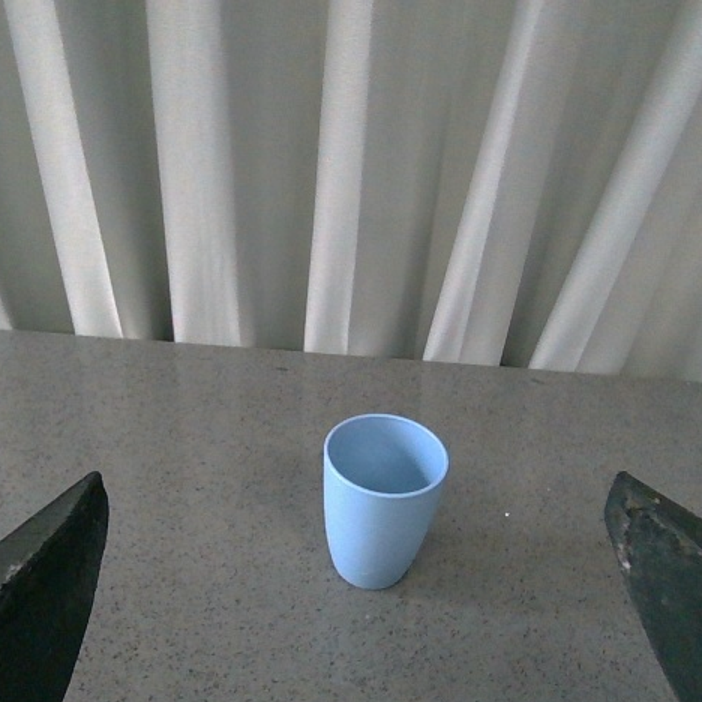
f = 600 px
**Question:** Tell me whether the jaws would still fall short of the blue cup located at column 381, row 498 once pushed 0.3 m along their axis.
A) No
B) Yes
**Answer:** A

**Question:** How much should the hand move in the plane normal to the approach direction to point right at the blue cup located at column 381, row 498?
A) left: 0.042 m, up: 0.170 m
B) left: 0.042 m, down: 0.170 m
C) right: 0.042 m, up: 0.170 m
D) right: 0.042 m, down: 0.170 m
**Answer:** D

